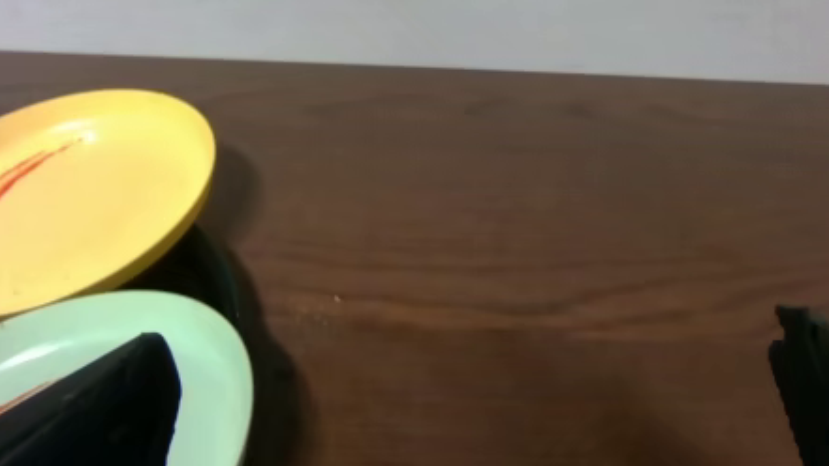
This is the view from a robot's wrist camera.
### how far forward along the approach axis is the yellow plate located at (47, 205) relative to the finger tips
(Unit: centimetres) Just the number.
24.0

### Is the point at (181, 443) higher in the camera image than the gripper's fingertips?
no

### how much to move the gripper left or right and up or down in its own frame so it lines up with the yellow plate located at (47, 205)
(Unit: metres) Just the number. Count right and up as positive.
(-0.247, -0.109)

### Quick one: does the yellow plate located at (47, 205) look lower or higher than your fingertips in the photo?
higher

